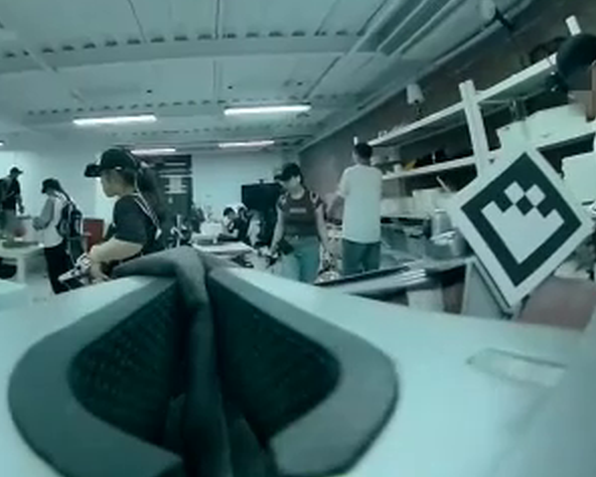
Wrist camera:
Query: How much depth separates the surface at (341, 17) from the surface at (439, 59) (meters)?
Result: 0.74
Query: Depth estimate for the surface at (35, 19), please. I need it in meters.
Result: 1.59
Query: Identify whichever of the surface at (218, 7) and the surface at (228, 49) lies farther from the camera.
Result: surface at (228, 49)
